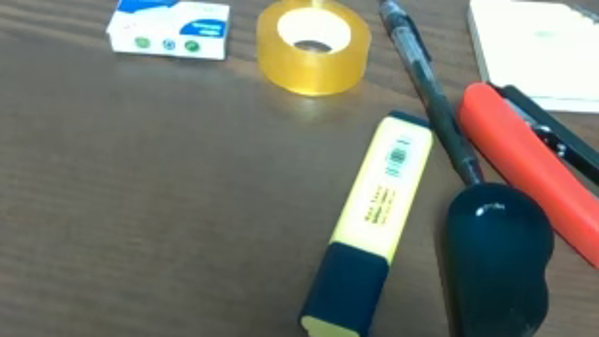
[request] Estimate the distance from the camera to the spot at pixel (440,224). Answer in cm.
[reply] 26.2 cm
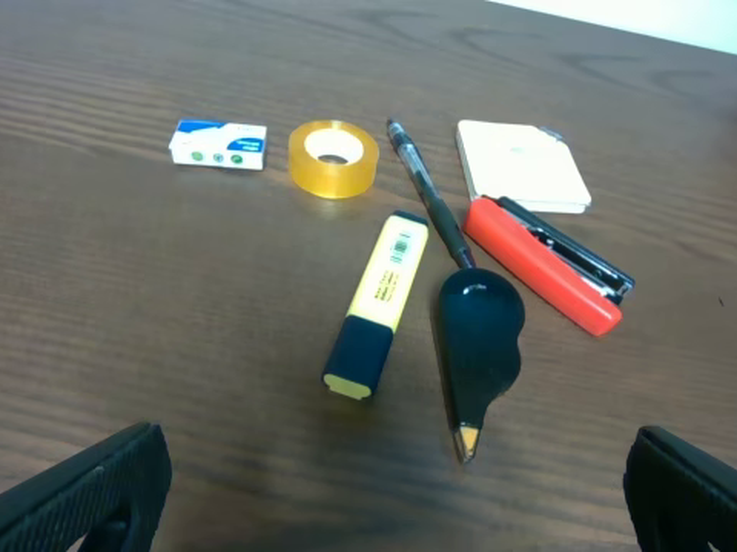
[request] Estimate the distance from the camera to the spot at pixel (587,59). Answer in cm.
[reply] 47.8 cm
